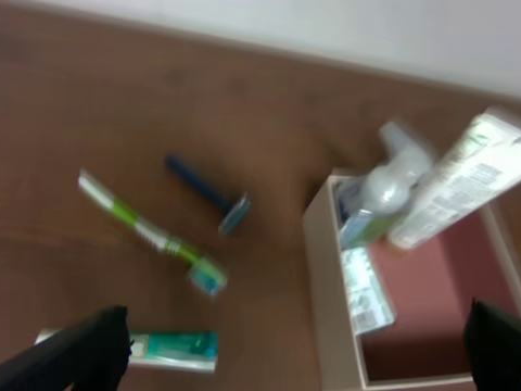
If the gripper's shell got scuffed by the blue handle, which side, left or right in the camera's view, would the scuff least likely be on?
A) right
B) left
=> A) right
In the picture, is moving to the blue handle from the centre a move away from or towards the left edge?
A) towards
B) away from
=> A) towards
